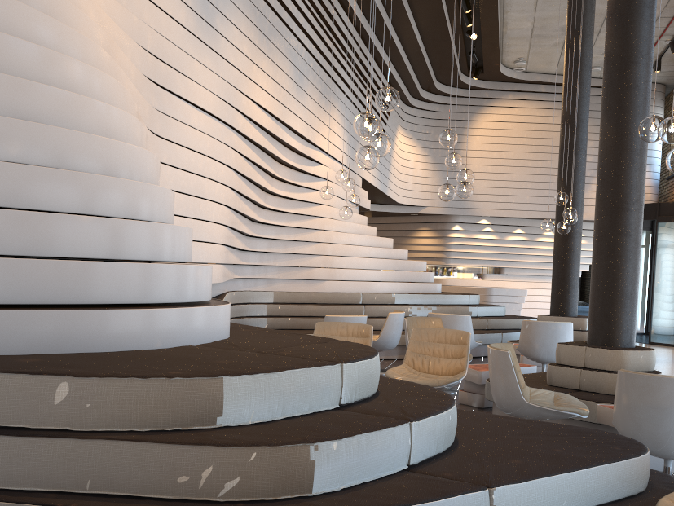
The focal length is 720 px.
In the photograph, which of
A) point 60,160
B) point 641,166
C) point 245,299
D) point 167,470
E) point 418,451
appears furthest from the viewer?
point 245,299

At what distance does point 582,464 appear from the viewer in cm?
272

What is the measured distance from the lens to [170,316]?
2.92 m

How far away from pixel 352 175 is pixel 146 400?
10.1m

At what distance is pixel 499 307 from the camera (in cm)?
1201

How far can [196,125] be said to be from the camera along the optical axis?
5899 mm

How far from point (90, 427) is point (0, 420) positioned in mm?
277

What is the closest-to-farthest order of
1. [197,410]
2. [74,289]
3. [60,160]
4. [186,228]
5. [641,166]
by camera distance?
[197,410], [74,289], [60,160], [186,228], [641,166]

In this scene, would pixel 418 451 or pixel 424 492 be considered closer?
pixel 424 492

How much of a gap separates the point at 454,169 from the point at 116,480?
539cm

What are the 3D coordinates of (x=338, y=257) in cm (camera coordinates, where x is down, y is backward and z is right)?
(7, -1059, 2)

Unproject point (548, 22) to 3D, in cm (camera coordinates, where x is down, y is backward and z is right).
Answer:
(-442, -1426, 407)

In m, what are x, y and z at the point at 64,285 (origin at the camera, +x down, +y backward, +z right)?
(0.13, -2.76, -1.05)

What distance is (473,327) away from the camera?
36.8ft

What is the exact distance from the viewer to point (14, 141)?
2.82 m

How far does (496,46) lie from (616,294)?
10491mm

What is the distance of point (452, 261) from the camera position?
61.8ft

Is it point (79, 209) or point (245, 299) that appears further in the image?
point (245, 299)

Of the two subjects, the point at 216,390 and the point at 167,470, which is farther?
the point at 216,390

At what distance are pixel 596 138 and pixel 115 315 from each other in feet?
56.9

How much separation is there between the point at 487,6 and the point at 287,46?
6.06 metres

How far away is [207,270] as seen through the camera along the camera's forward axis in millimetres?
3389

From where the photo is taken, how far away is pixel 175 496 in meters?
2.08
